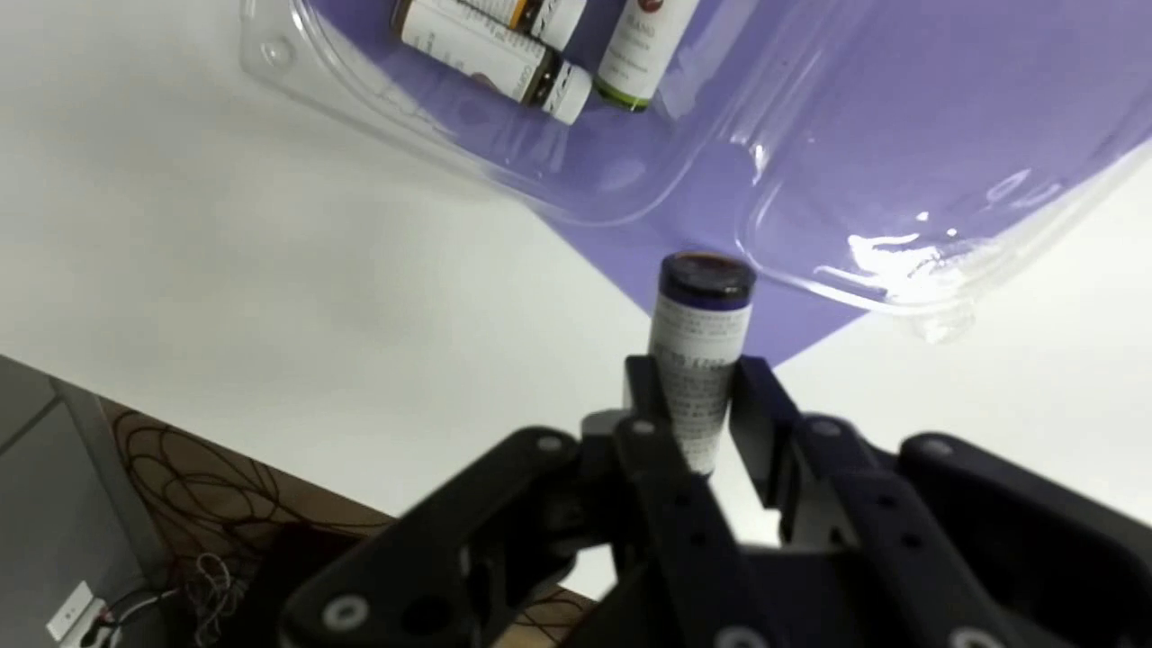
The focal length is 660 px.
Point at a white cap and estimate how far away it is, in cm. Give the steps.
Pixel: (565, 100)
Endpoints: (556, 119), (581, 68)
Size in pixels = √((581 - 556)² + (119 - 68)²) = 57 px
Actual size ≈ 2.2 cm
Distance from the camera = focal length × actual size / size in pixels = 660 × 2.2 / 57 = 25.5 cm
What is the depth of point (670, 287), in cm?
15.6
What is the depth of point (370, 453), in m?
0.428
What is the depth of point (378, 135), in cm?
29.4
